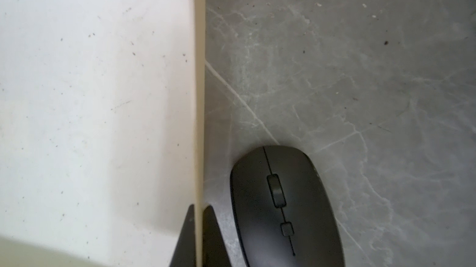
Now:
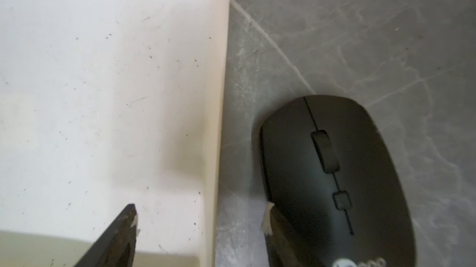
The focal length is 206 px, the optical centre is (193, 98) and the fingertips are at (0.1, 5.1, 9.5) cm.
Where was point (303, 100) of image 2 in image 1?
[263, 149]
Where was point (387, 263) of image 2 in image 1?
out of view
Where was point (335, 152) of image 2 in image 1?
[283, 192]
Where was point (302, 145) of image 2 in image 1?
[260, 185]
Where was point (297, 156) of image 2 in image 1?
[256, 194]
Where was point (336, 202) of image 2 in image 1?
[282, 230]
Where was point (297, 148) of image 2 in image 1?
[256, 187]
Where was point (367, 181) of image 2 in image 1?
[307, 214]
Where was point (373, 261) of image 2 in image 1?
out of view
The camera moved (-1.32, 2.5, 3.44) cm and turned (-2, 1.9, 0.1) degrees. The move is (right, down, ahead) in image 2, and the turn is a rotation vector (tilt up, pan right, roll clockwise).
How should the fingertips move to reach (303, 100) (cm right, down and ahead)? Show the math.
In image 1: (263, 149)
Lens distortion: small
Without the rotation = (263, 149) rotated by (2, -1.9, -0.1) degrees = (255, 141)
Disparity in x = 255 - 303 = -48 px
Pixels from centre = 255 - 193 = 62 px
Depth = (focal length * move right - pixels from centre * move ahead) / disparity = (206 * (-1.32) - 62 * 3.44) / (-48) = (-271.92 - 213.28) / (-48) = -485.2 / (-48) = 10.1 cm
Right of the camera = (x - centre x) * depth / focal length = (303 - 193) * 10.1 / 206 = 5.4 cm
Down from the camera = (y - centre y) * depth / focal length = (100 - 98) * 10.1 / 206 = 0.1 cm
From the fingertips = (right, down, depth) - fingertips = (5.4, 0.1, 10.1) - (0.1, 5.1, 9.5) = (5.3, -5.0, 0.6) cm
Would the fingertips close on that exact spot? no
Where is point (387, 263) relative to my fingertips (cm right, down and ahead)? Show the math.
In image 1: out of view, so can't triangulate
Estimated depth ~ 8.5 cm
Right of the camera ~ 8.1 cm
Down from the camera ~ 6.4 cm
From the fingertips = (right, down, depth) - fingertips = (8.1, 6.4, 8.5) - (0.1, 5.1, 9.5) = (8.0, 1.3, -1.0) cm
Would the fingertips close on that exact spot? no
